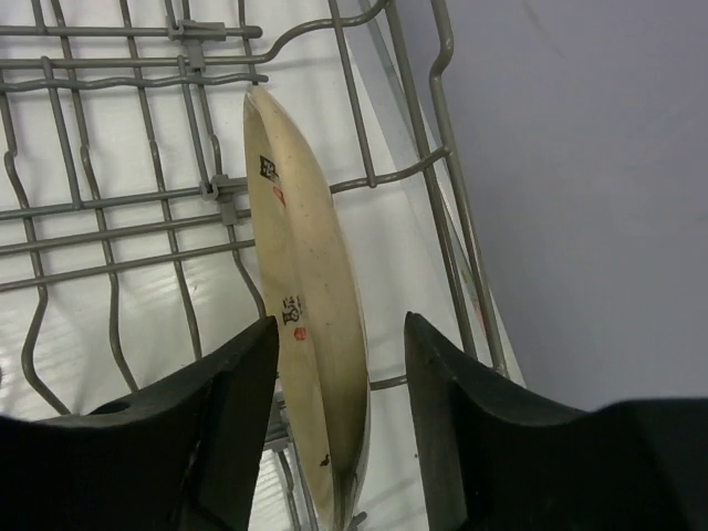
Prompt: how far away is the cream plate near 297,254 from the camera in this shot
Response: 0.113 meters

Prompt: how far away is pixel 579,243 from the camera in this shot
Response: 0.255 meters

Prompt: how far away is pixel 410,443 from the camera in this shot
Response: 0.254 meters

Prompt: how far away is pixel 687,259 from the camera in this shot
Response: 0.208 meters

